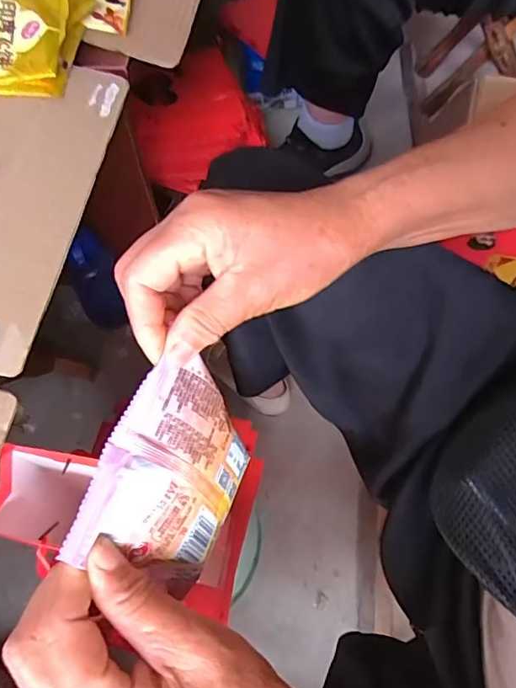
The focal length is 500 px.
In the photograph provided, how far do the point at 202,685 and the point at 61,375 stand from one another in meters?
0.730

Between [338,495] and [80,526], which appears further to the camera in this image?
[338,495]

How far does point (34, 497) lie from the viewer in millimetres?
426

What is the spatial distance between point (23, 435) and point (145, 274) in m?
0.712

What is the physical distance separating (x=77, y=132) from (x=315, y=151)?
574 mm

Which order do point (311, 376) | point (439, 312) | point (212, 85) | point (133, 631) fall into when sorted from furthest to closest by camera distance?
point (212, 85) → point (311, 376) → point (439, 312) → point (133, 631)

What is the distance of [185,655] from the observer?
0.607 ft

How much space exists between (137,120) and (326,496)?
2.263 ft

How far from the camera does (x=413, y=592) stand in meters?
0.366

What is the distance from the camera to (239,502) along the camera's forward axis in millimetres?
683

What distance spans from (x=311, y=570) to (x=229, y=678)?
0.583 meters

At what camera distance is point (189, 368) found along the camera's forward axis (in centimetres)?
26.0

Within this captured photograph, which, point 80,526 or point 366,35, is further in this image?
point 366,35

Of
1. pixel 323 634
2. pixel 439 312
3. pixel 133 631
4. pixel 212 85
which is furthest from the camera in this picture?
pixel 212 85

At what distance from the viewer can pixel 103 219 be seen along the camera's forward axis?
79.1 cm

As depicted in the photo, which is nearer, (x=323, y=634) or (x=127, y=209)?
(x=323, y=634)

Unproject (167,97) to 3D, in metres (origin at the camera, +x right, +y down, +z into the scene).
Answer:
(-0.161, -0.429, 0.896)

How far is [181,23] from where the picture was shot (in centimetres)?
55.5

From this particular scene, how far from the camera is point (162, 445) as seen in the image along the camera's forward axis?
232 mm

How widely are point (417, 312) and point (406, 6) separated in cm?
50.1

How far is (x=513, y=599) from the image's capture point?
0.272 m

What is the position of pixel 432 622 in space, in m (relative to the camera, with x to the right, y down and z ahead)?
(0.122, 0.197, 0.343)

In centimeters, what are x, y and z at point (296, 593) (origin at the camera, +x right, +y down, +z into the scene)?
(5.5, 36.3, 70.0)
